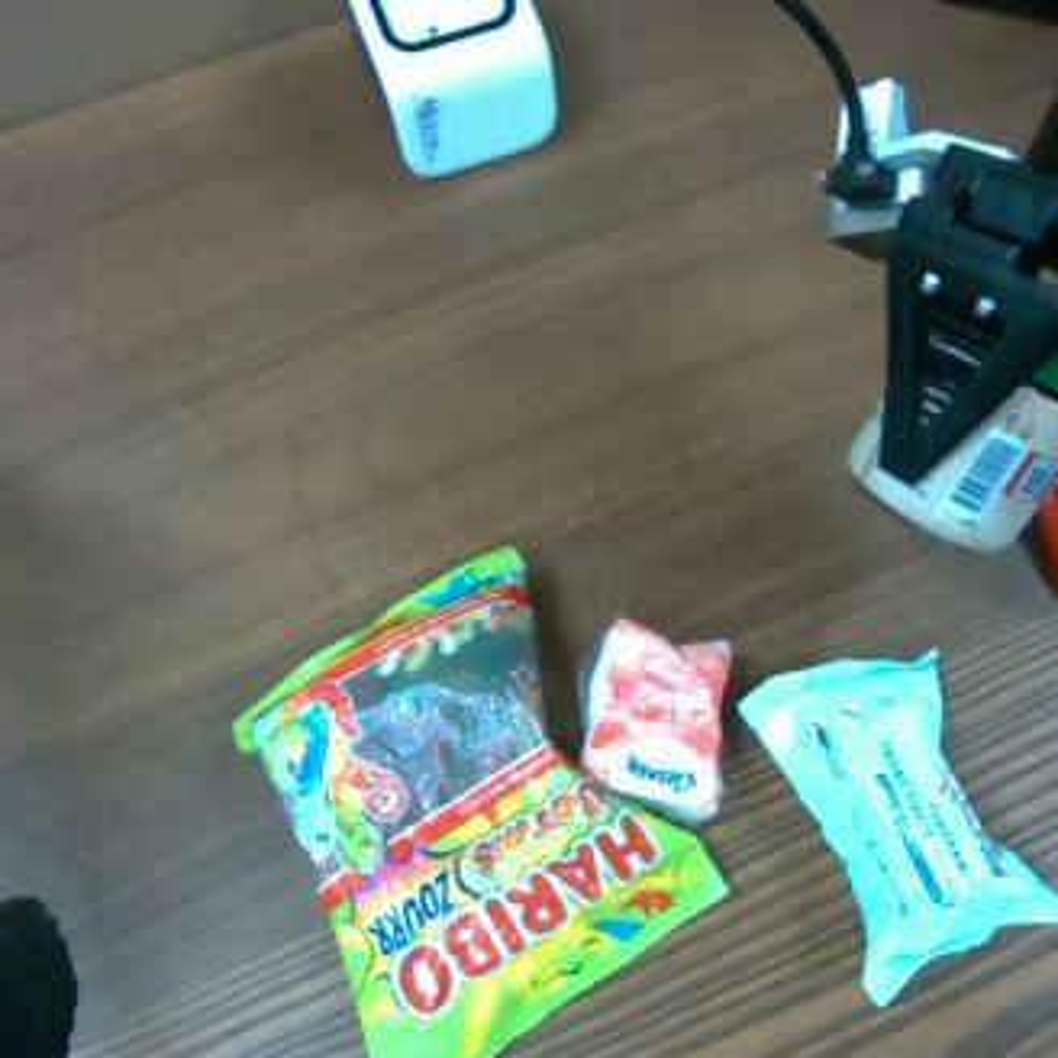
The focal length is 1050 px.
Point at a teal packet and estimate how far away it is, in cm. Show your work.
Pixel: (846, 714)
Edges: (827, 666), (966, 950)
Span in the image = sqrt((966 - 827)**2 + (950 - 666)**2) = 316 px
Actual span ~ 11.6 cm
Depth = focal length * actual span / span in the image = 1050 * 11.6 / 316 = 38.5 cm
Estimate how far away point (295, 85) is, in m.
0.610
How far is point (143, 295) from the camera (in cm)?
54.6
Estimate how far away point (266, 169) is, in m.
0.583
